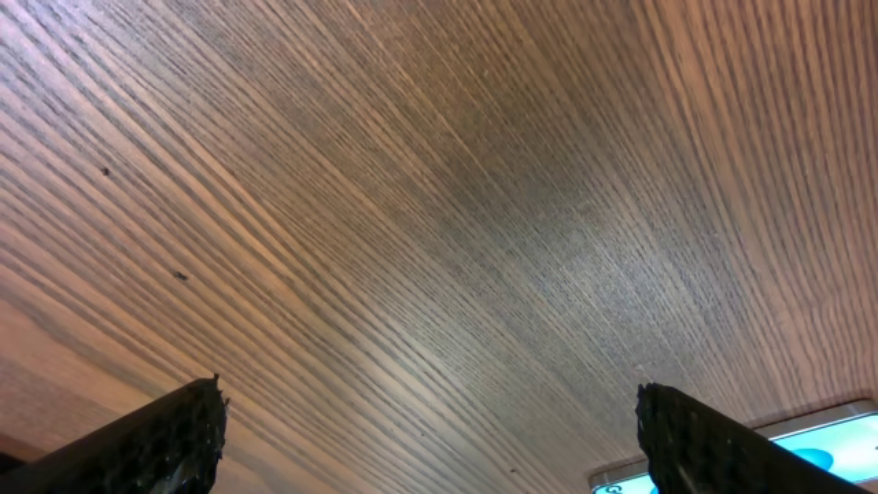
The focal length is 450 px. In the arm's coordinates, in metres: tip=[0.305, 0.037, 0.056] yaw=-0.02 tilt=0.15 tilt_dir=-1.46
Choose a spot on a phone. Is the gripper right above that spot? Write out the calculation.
Phone: pixel (830, 437)
Spot straight below the gripper: (433, 230)
Gap right in the image ≈ 0.200 m
Gap up in the image ≈ -0.120 m
Image right, in the arm's axes = (cos(yaw), sin(yaw)) = (cos(-0.02), sin(-0.02)) = (1.000, -0.020)
Image up, in the arm's axes = (-sin(yaw), cos(yaw)) = (0.020, 1.000)
Move = gap right × image right + gap up × image up = 0.200 × (1.000, -0.020) + (-0.120) × (0.020, 1.000) = (0.198, -0.124) m
Target = tip + move = (0.305, 0.037) + (0.198, -0.124) = (0.503, -0.087) m
Distance to move = √(0.198² + (-0.124)²) = 0.234 m
Lined up (within 0.02 m)? 0.234 ≥ 0.02, so no
